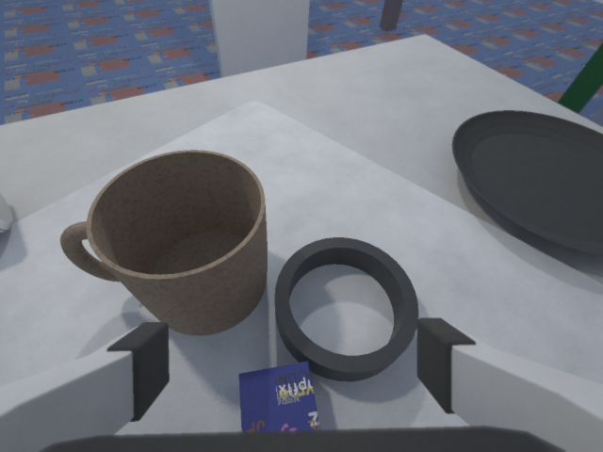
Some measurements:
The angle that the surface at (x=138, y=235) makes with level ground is 88°.
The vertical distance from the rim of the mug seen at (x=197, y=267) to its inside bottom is 79 millimeters.
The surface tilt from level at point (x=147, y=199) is 89°.
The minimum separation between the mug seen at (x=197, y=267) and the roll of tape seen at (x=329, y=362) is 9 millimeters.
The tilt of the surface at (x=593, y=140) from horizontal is 31°.
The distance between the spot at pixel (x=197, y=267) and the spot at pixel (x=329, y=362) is 119 millimeters.
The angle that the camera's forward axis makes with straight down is 38°.
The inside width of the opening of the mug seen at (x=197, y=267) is 87 millimeters.
